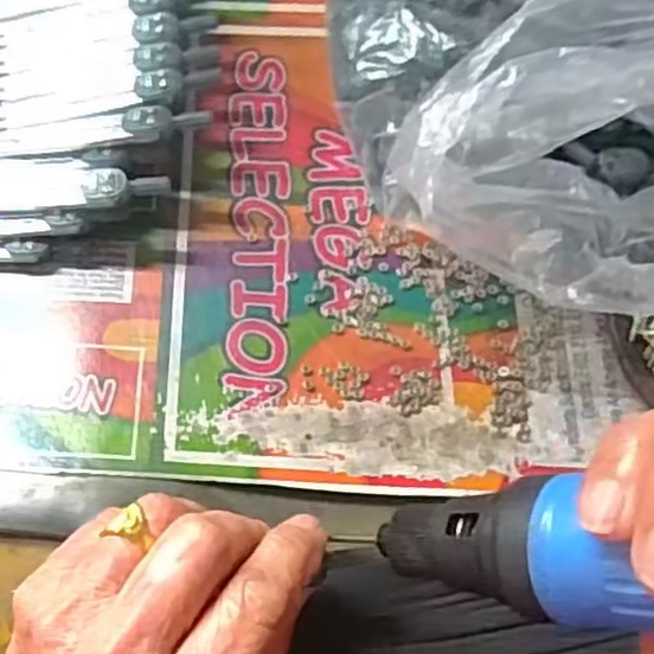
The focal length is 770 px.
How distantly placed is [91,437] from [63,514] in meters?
0.03

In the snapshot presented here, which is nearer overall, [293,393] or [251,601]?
[251,601]

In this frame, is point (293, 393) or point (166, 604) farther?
point (293, 393)

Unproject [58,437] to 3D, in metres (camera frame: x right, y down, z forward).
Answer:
(-0.100, 0.041, 0.271)

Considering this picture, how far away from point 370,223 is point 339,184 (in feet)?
0.08

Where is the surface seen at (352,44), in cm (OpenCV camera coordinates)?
(0.5, -11.7, 36.8)

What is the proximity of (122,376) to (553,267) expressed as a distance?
0.16 m

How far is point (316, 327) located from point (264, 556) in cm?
12.4

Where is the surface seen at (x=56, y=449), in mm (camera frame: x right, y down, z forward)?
(-100, 45, 267)

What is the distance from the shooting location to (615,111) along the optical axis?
302mm

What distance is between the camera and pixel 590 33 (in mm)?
306

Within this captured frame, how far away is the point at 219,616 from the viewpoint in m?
0.19

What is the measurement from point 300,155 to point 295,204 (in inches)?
1.02

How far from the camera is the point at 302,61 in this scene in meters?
0.38

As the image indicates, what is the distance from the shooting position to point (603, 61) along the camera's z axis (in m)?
0.30

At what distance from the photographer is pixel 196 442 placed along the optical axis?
0.28 metres

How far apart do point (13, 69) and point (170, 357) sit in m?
0.14

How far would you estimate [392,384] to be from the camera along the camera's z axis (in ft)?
1.01

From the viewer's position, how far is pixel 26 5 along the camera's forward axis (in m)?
0.34

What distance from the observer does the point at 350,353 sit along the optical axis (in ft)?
1.02
